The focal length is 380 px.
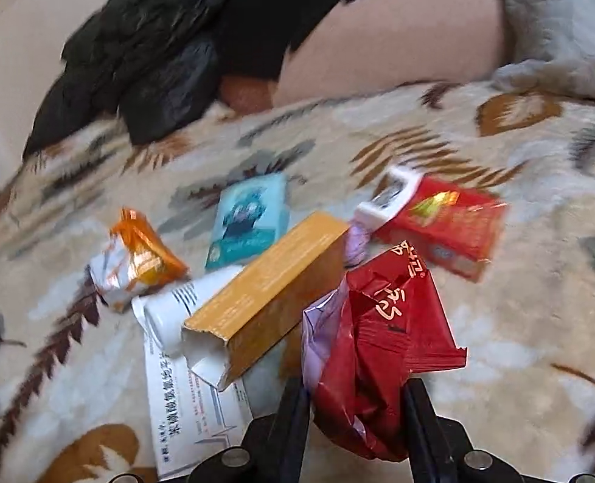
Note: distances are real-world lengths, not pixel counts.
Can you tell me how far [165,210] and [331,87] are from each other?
12.81 inches

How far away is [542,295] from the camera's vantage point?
17.7 cm

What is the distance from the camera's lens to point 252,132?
468 mm

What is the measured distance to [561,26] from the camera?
13.25 inches

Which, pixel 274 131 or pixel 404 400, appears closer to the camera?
pixel 404 400

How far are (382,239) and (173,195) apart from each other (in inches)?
9.49

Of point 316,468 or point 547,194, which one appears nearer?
point 316,468

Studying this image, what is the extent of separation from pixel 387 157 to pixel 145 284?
231mm

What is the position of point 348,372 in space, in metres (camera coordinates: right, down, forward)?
(0.014, 0.038, 0.102)

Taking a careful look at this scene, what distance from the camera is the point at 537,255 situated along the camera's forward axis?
7.84 inches

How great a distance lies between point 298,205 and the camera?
0.953ft

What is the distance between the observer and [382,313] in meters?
0.116

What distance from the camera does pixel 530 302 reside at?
0.582ft

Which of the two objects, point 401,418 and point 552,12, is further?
point 552,12

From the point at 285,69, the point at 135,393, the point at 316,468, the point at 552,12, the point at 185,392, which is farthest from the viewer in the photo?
the point at 285,69

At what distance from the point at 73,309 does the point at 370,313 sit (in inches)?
10.71

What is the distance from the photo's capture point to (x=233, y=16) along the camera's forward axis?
51.8 centimetres

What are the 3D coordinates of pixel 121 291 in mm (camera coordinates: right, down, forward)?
(-124, 30, 239)

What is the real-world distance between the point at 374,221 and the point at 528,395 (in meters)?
0.137

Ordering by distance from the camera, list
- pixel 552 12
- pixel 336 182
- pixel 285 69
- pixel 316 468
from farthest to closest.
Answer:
pixel 285 69 → pixel 552 12 → pixel 336 182 → pixel 316 468

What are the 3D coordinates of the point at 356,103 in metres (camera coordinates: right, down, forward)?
(0.073, -0.184, 0.467)

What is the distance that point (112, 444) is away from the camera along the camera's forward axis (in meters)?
0.174

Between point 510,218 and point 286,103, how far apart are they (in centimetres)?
41.6
